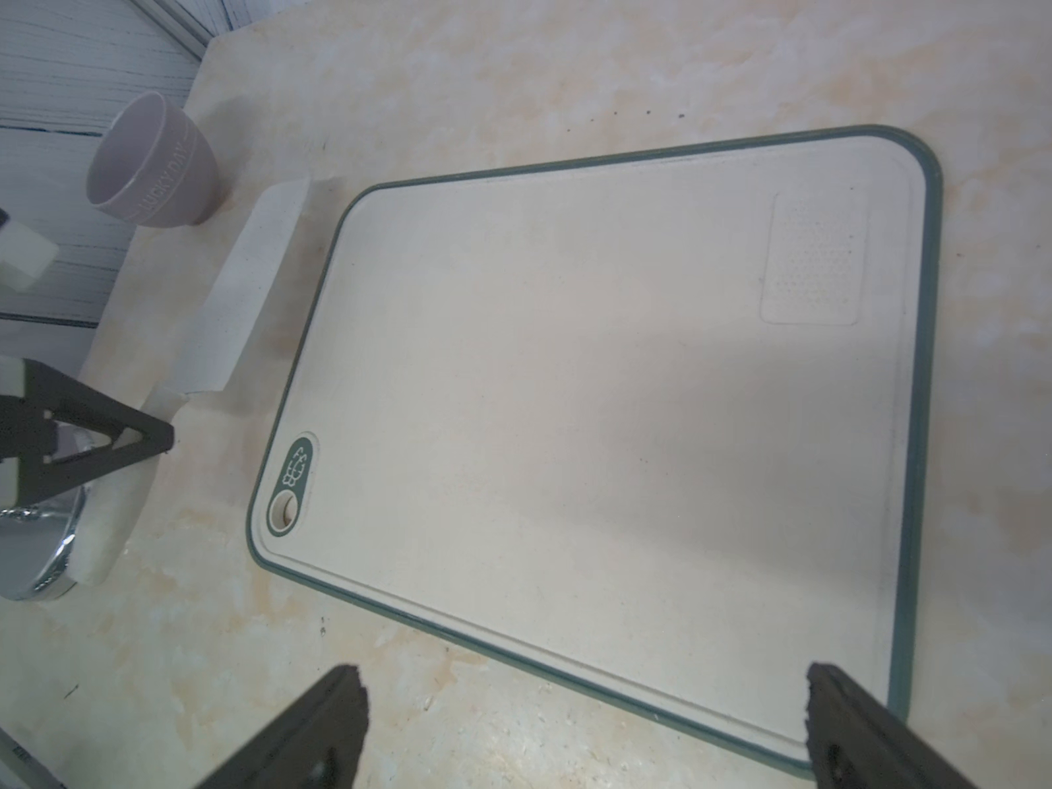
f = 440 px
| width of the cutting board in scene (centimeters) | 28.6 |
